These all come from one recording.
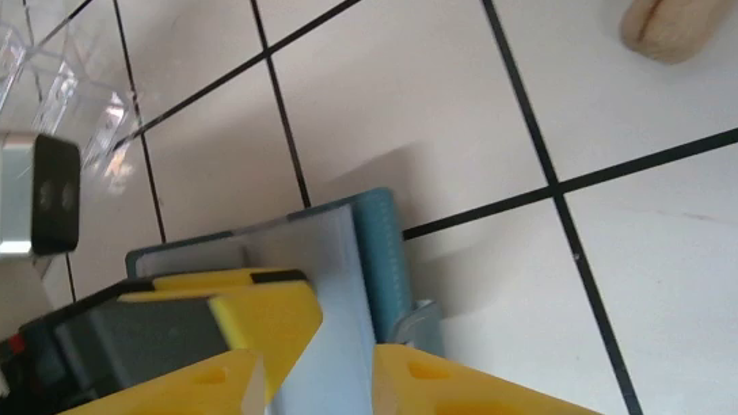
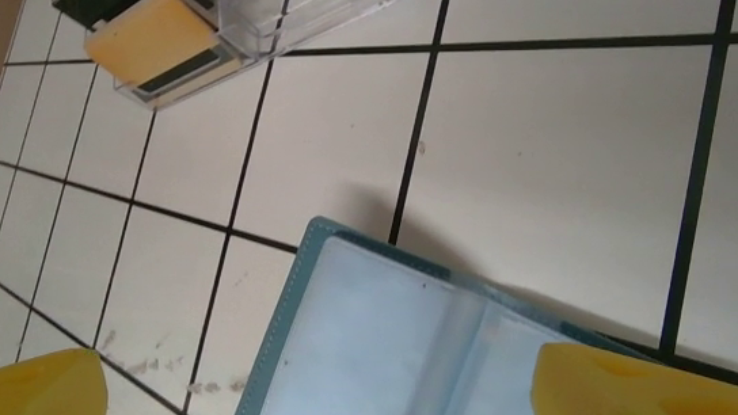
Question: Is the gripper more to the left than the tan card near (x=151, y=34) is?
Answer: No.

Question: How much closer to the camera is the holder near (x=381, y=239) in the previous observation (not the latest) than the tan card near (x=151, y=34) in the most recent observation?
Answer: 100 millimetres.

